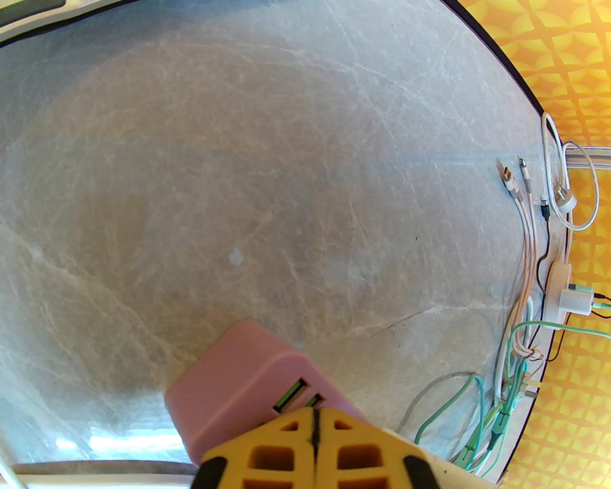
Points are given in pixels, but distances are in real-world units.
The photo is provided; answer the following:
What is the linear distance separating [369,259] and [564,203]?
15.77 inches

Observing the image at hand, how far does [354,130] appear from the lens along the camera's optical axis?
0.130 m

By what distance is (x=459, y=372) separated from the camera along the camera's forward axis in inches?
8.33

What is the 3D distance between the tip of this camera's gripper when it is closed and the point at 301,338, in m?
0.037

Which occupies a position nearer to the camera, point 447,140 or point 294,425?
point 294,425

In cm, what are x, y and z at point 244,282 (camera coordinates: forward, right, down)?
(11.0, -2.1, 0.9)

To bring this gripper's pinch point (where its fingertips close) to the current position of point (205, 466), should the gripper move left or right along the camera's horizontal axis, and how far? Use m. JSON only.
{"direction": "left", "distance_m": 0.017}

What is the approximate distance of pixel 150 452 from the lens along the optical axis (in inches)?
3.66

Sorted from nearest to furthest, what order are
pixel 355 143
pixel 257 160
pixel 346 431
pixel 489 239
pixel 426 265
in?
pixel 346 431 < pixel 257 160 < pixel 355 143 < pixel 426 265 < pixel 489 239

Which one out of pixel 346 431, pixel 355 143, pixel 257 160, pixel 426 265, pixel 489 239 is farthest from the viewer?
pixel 489 239

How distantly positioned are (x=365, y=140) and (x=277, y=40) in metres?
0.059

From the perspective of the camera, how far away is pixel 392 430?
0.563 feet

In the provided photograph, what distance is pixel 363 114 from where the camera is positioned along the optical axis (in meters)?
0.132

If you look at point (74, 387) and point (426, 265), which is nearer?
point (74, 387)

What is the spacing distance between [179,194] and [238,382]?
5.9 cm

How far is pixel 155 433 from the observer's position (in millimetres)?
94

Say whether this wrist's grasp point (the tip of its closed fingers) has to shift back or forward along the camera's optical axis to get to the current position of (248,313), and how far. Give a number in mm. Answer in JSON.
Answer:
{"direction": "forward", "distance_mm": 21}

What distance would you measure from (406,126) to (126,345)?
15.6cm

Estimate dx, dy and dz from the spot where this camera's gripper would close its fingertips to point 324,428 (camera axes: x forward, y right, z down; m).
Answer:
(-0.017, 0.010, -0.001)

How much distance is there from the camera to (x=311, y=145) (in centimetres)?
11.9

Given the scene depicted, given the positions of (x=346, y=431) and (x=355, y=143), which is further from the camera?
(x=355, y=143)

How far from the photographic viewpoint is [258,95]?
0.104m

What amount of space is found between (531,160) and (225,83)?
1.100ft

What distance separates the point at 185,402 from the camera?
0.087m

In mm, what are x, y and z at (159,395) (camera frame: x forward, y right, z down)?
(95, -51, 48)

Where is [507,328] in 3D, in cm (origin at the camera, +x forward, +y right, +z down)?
(25.7, 19.5, 7.0)

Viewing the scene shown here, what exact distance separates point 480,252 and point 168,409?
21.3 cm
